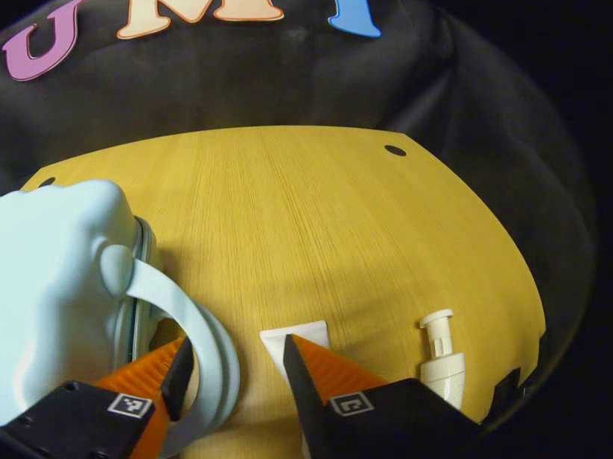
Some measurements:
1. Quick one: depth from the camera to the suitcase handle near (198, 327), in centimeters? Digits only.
11.3
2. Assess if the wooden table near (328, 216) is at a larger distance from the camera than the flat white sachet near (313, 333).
yes
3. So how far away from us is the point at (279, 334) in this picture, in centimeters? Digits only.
16.1
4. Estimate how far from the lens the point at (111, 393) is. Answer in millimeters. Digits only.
42
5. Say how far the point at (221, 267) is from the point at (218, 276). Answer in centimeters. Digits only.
1.1
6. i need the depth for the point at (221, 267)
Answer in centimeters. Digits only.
20.3
